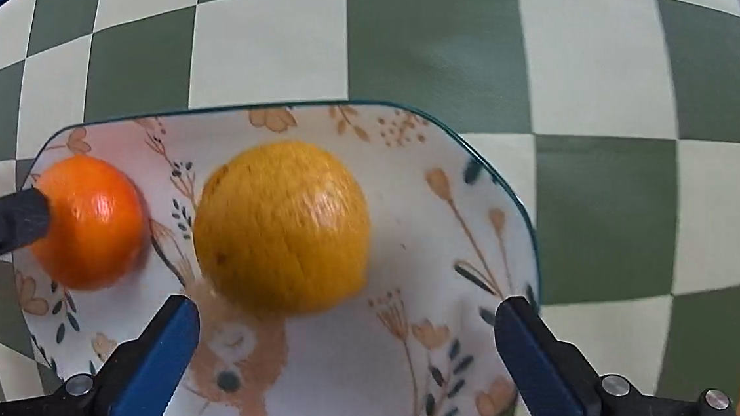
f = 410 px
[request] Ignore everything else; how wide is the yellower orange at (282, 226)? Measure in cm.
[reply] 5.6
[request] What's the 3D distance the floral plate at (413, 203) to the deep orange orange at (92, 230)? Measure in cm.
[reply] 13.2
[request] Estimate the distance between the camera and the yellower orange at (282, 226). Measure in cm.
[reply] 11.3
